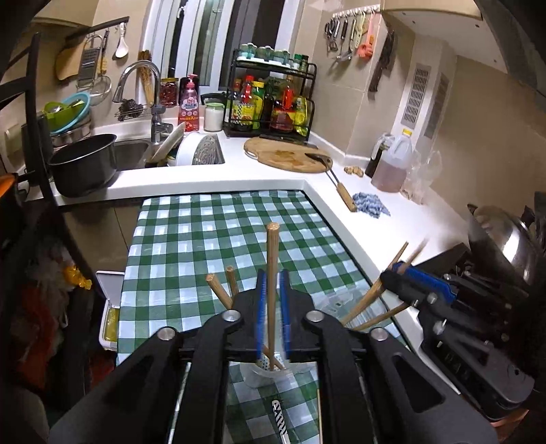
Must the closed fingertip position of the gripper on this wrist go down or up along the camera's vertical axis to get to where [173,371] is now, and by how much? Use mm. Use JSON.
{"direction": "down", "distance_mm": 17}

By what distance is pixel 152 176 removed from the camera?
20.24 inches

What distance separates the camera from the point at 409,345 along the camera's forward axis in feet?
0.941

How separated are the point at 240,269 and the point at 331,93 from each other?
831mm

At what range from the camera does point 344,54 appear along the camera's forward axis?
0.630 metres

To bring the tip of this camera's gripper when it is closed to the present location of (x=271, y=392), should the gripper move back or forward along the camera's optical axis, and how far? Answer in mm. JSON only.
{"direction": "forward", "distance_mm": 93}

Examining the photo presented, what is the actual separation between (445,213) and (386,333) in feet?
2.912

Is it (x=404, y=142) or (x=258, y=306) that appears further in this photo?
(x=404, y=142)

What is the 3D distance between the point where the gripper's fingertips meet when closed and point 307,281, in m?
0.287

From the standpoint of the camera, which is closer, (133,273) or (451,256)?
(133,273)

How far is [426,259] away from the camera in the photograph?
420mm

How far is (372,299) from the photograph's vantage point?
153 millimetres

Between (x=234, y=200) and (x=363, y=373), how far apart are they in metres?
0.542

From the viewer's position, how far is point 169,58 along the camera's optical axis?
0.751 metres

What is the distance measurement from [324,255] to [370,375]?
42.1 cm

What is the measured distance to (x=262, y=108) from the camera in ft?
2.899

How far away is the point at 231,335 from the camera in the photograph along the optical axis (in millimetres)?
70

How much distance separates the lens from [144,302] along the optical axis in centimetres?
29.2

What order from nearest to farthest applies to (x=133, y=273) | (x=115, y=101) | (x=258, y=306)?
(x=258, y=306) < (x=133, y=273) < (x=115, y=101)

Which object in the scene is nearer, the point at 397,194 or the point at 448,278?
the point at 448,278

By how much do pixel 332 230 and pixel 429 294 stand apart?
0.452 m

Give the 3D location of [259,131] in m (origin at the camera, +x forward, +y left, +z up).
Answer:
(0.911, 0.067, 0.419)

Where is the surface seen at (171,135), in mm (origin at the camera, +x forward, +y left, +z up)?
(636, 360, 307)

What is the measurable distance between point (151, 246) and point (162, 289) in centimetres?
11.5

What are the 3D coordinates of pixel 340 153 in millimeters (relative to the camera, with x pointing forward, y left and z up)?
(787, -269, 275)

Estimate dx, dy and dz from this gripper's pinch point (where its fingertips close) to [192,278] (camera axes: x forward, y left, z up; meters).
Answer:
(0.225, 0.149, -0.069)

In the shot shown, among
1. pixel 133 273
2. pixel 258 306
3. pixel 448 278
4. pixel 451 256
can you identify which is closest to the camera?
pixel 258 306
